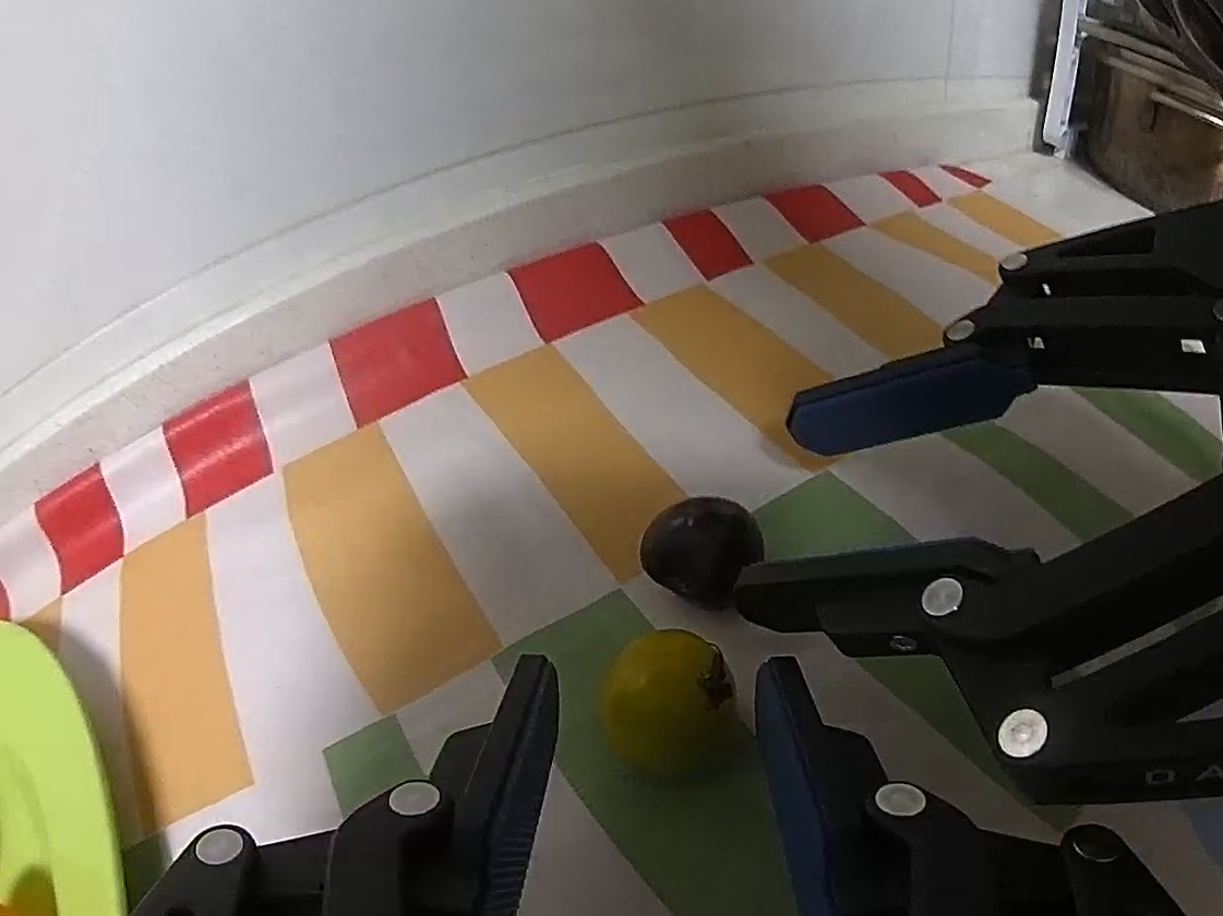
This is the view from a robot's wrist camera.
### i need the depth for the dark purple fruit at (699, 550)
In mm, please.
145 millimeters.

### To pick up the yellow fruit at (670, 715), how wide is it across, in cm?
2.6 centimeters.

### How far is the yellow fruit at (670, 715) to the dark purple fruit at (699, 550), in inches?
1.6 inches.

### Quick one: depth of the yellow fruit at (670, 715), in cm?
11.7 centimeters.

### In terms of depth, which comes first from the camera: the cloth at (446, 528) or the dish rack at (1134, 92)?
The cloth.

